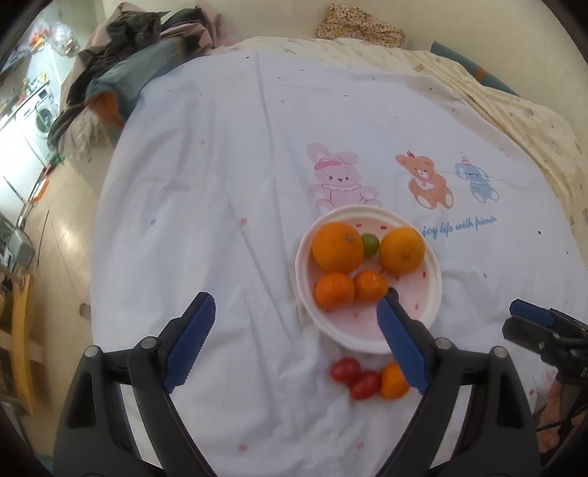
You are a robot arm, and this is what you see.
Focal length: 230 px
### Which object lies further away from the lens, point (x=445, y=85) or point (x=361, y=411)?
Point (x=445, y=85)

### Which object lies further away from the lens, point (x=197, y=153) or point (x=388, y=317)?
Point (x=197, y=153)

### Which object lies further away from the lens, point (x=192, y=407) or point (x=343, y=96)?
Point (x=343, y=96)

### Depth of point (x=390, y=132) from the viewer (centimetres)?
41.8 cm

